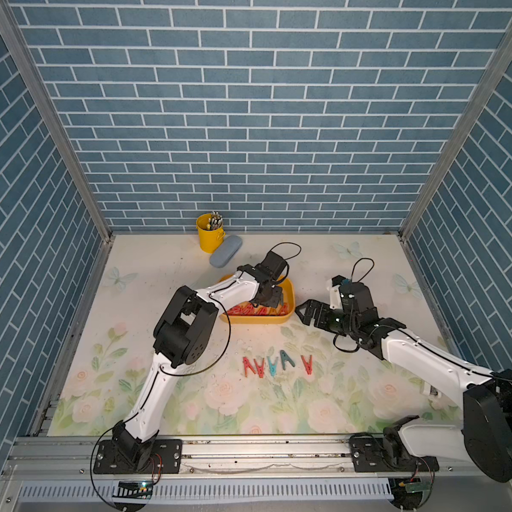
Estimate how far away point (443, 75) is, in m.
0.83
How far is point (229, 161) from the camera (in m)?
1.03
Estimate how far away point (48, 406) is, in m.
0.85
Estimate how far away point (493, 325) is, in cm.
84.1
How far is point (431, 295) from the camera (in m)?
1.11
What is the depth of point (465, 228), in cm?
94.0
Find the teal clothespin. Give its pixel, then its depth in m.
(285, 358), 0.907 m
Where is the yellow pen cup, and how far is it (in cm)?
(211, 234), 109.5 cm
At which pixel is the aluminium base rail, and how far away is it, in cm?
(309, 473), 73.6 cm
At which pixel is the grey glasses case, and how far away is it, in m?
(224, 253), 1.138 m
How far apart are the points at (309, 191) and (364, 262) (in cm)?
50.2
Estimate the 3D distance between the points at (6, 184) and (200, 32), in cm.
58.8
